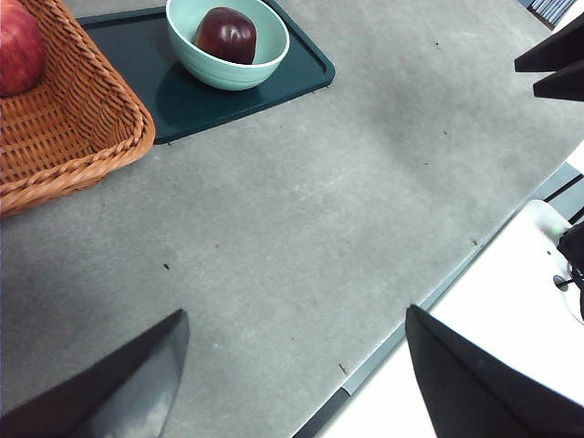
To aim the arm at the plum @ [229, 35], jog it 6.7 centimetres left and 9.7 centimetres up.
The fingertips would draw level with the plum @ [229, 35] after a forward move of 32.5 centimetres.
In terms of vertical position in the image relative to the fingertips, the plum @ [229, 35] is further up.
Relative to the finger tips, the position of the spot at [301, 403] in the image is lower.
